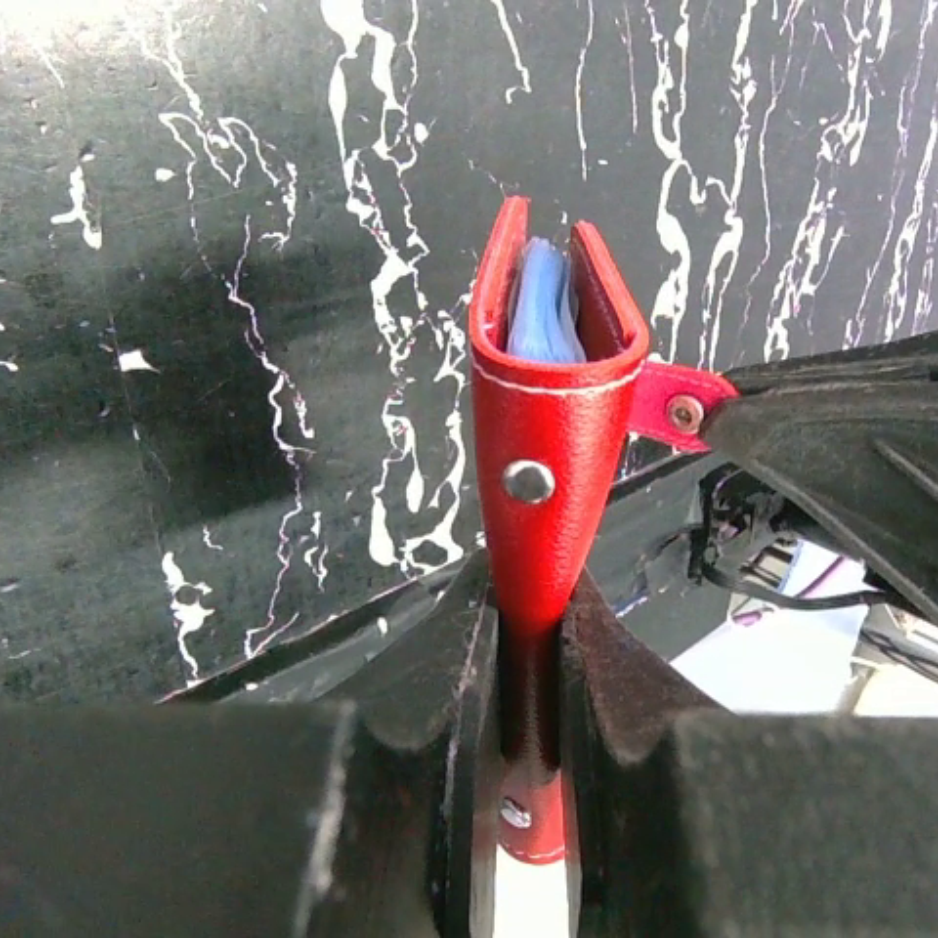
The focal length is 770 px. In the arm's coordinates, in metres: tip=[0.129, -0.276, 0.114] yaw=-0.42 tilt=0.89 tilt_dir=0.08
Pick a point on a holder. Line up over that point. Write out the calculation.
Holder: pixel (546, 440)
Where the gripper would land: (270, 428)
Error right in the picture ≈ -0.026 m, after correcting for the viewing angle (in raw pixels, the point is right of the landing spot)
Error up in the picture ≈ 0.045 m
Picture right, in the arm's axes = (cos(yaw), sin(yaw)) = (cos(-0.42), sin(-0.42)) = (0.913, -0.408)
Picture up, in the arm's axes = (-sin(yaw), cos(yaw)) = (0.408, 0.913)
Move = error right × picture right + error up × picture up = -0.026 × (0.913, -0.408) + 0.045 × (0.408, 0.913) = (-0.005, 0.052) m
New position = tip + move = (0.129, -0.276) + (-0.005, 0.052) = (0.124, -0.224) m
Distance to move = √((-0.005)² + 0.052²) = 0.052 m
Lined up before the move (within 0.02 m)? 0.052 ≥ 0.02, so no
